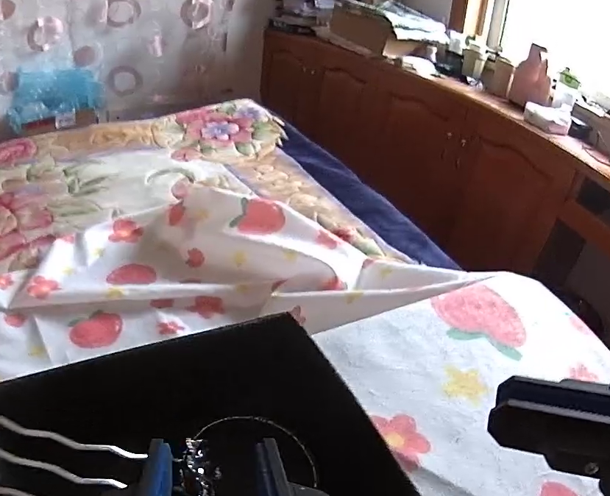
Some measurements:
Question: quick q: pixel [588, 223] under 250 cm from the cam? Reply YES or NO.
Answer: YES

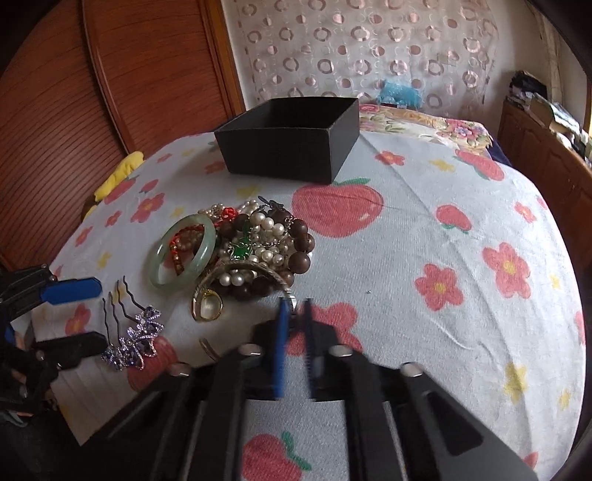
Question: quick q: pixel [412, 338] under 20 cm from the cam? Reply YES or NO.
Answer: YES

